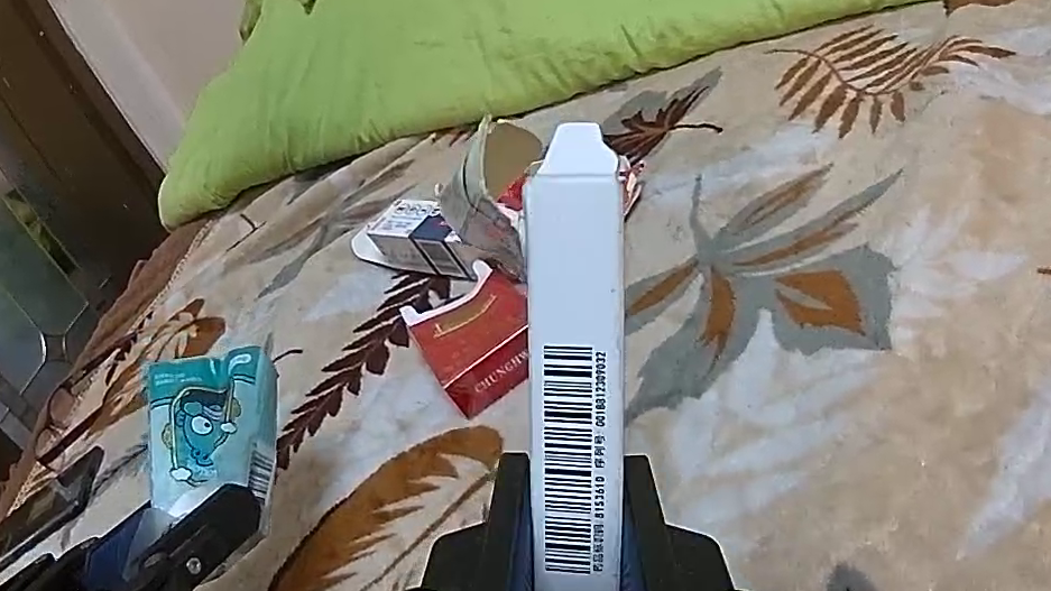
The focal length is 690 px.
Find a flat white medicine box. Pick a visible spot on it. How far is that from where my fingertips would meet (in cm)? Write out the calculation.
Where the fingertips would meet: at (570, 487), depth ≈ 12.9 cm
Flat white medicine box: at (572, 375), depth ≈ 8.8 cm
Forward = object depth − fingertip depth = 8.8 − 12.9 = -4.1 cm
Right of the fingertips ≈ 0.0 cm
Down from the fingertips ≈ -2.7 cm
Total distance = √(forward² + right² + down²) = √((-4.1)² + 0.0² + (-2.7)²) = 4.9 cm
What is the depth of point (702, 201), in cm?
34.9
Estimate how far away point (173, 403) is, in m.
0.226
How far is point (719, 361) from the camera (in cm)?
26.3
